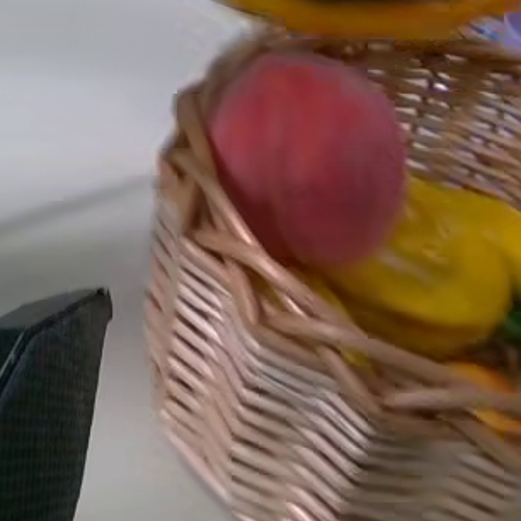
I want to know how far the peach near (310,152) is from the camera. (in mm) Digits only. 189
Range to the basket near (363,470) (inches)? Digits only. 6.5
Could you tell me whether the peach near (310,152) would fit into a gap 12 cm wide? Yes.
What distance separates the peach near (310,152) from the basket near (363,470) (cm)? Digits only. 8.7
